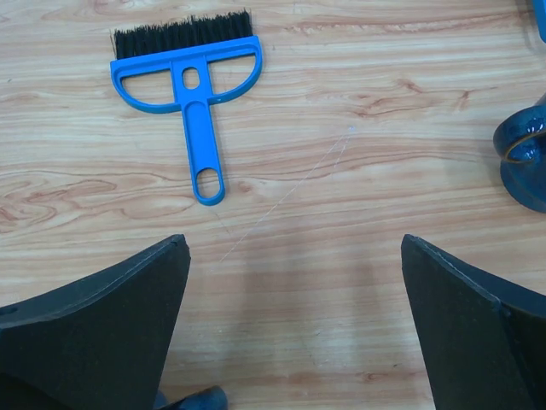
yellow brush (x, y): no yellow brush in view
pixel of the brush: (x=188, y=64)
